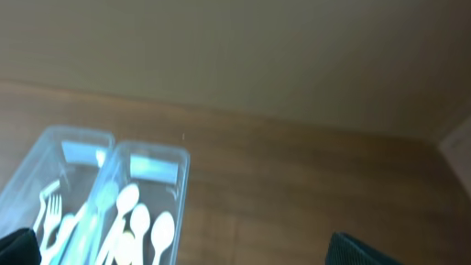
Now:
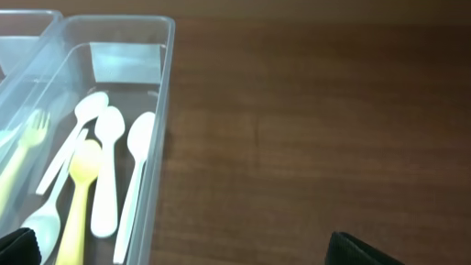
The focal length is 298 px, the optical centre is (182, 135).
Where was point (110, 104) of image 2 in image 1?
[140, 200]
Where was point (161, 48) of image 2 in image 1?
[179, 167]
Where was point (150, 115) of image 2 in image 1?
[169, 215]
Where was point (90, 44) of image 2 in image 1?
[130, 156]
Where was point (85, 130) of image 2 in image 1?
[123, 221]
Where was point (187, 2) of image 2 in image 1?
[202, 99]
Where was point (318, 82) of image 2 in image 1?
[288, 191]
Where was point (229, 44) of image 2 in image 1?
[229, 143]
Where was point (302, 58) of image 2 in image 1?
[282, 164]
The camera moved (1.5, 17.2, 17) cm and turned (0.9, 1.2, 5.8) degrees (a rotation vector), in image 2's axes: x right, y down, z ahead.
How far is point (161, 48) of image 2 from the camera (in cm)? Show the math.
Same point in image 1: (179, 167)
Lens distortion: small
Without the rotation = (179, 167) rotated by (-0.9, -1.2, -5.8) degrees = (176, 172)
Disparity in y = 172 - 48 = 124 px
Pixels from centre = 172 - 135 = 37 px
Depth = (focal length * move down - pixels from centre * move ahead) / disparity = (298 * 17.2 - 37 * 17) / 124 = (5125.6 - 629) / 124 = 4496.6 / 124 = 36.3 cm
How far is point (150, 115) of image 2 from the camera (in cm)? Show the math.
Same point in image 1: (169, 215)
Lens distortion: small
Without the rotation = (169, 215) rotated by (-0.9, -1.2, -5.8) degrees = (171, 221)
Disparity in y = 221 - 115 = 106 px
Pixels from centre = 221 - 135 = 86 px
Depth = (focal length * move down - pixels from centre * move ahead) / disparity = (298 * 17.2 - 86 * 17) / 106 = (5125.6 - 1462) / 106 = 3663.6 / 106 = 34.6 cm
